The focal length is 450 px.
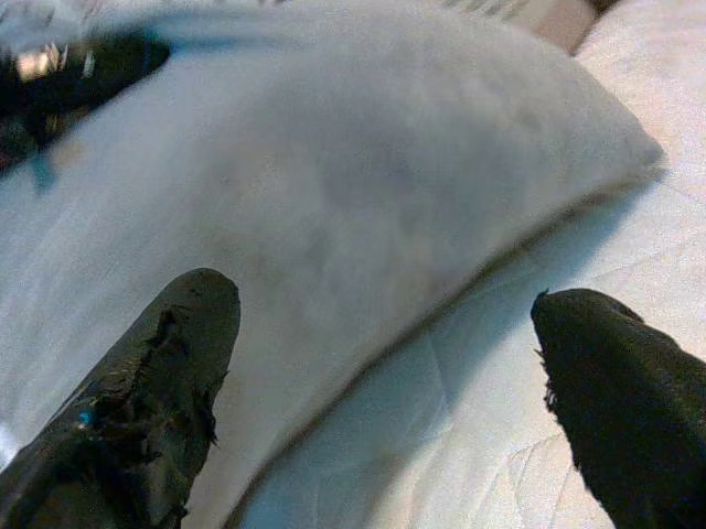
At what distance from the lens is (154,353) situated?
6.7 centimetres

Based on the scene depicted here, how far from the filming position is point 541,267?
0.304m

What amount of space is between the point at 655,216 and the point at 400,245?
0.608 feet

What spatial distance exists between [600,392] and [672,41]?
60.7 centimetres

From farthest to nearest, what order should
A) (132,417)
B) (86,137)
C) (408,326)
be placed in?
(408,326)
(86,137)
(132,417)

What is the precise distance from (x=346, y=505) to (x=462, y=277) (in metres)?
0.145

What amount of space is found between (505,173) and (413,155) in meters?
0.071

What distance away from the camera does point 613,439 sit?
7.3 cm

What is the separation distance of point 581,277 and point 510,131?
0.335 ft

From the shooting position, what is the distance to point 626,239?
0.288 m

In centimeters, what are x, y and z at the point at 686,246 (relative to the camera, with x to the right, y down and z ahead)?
(19.8, -0.8, 26.0)

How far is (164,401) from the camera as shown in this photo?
0.066 m

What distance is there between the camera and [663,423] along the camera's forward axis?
0.063 m

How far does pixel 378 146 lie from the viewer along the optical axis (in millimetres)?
230

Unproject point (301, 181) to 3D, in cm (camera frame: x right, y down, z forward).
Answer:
(-2.2, -3.7, 20.9)

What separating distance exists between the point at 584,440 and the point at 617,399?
14mm

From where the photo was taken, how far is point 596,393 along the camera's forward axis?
0.078 m

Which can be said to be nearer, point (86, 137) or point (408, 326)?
point (86, 137)

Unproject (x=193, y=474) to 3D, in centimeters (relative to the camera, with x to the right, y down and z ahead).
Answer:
(-2.6, 3.5, 7.4)

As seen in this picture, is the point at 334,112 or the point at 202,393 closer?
the point at 202,393

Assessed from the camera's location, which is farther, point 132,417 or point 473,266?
point 473,266

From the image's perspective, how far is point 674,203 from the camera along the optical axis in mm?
293

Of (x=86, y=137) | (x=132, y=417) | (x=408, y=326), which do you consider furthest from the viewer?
(x=408, y=326)
